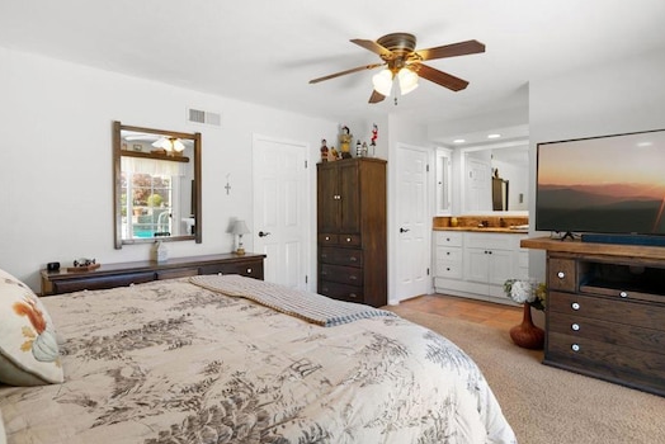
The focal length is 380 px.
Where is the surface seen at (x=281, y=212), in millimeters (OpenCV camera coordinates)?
(-627, -120, 4558)

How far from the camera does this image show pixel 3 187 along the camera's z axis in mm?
2757

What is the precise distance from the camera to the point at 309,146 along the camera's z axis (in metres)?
4.81

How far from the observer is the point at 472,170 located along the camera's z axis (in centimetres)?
573

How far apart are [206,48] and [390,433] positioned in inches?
109

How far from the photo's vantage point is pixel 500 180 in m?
5.55

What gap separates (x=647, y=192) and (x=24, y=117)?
4602 mm

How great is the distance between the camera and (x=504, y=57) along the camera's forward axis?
2933 millimetres

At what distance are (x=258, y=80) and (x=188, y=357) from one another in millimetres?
2836

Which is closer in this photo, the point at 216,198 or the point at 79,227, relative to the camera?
the point at 79,227

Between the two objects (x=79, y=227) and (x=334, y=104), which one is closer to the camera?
(x=79, y=227)

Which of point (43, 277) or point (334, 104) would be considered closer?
point (43, 277)

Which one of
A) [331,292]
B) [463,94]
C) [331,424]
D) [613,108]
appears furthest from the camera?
[331,292]

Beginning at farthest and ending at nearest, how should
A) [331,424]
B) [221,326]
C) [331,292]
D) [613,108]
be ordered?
[331,292]
[613,108]
[221,326]
[331,424]

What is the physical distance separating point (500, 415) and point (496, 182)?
4.70m

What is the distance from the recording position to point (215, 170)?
3.95 metres

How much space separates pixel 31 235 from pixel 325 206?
2.99 meters

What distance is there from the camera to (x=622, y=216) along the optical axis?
2763 mm

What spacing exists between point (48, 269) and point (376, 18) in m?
3.01

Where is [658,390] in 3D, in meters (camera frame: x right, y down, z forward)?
(2.06, 1.06, 2.48)

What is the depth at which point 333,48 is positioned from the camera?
2741 mm

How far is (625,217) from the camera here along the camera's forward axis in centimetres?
275

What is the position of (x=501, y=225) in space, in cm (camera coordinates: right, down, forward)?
(241, 4, 544)
